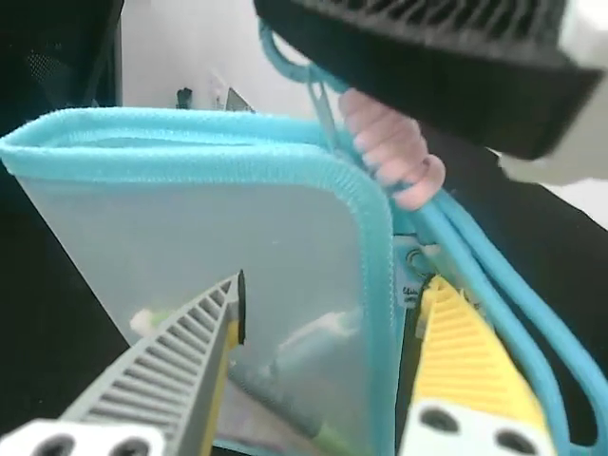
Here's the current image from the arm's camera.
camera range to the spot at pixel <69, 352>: 12.8 in.
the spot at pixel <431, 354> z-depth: 3.7 in.
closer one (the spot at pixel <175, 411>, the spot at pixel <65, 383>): The spot at pixel <175, 411>.
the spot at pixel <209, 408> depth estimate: 4.2 in.
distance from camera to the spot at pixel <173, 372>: 4.0 in.
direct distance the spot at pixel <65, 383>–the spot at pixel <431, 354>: 11.8 in.
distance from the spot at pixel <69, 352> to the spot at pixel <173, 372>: 10.7 in.
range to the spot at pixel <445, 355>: 3.7 in.
